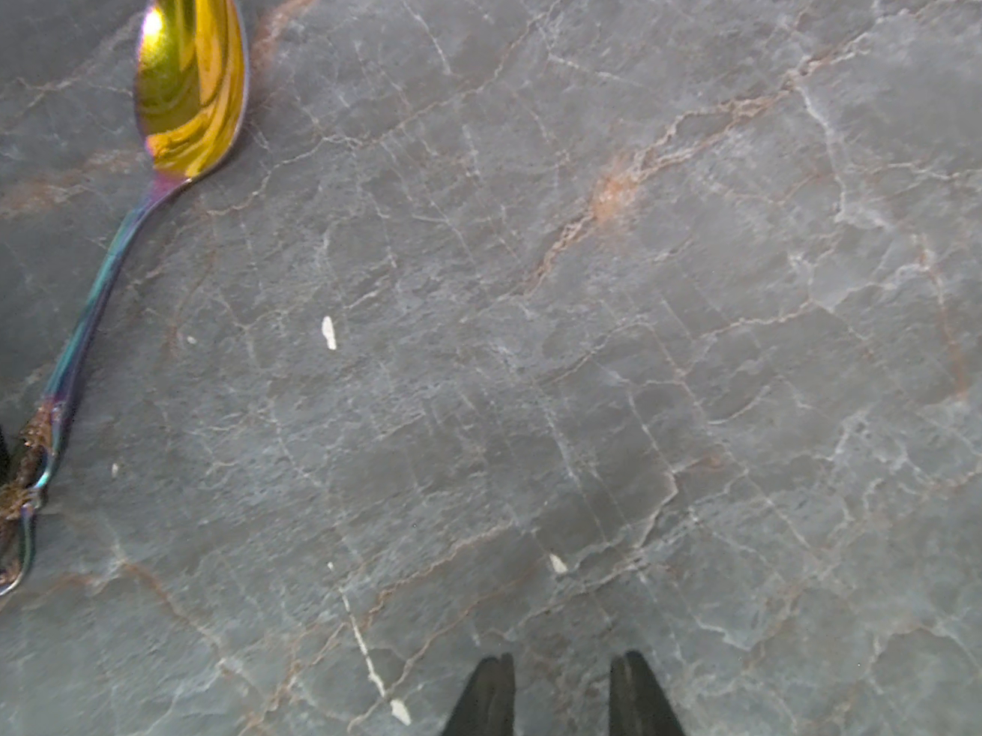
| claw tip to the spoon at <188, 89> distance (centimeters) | 16.5 |
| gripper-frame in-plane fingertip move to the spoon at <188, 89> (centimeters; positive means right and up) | [-10.1, 9.5] |
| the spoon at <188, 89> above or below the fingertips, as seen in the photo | above |
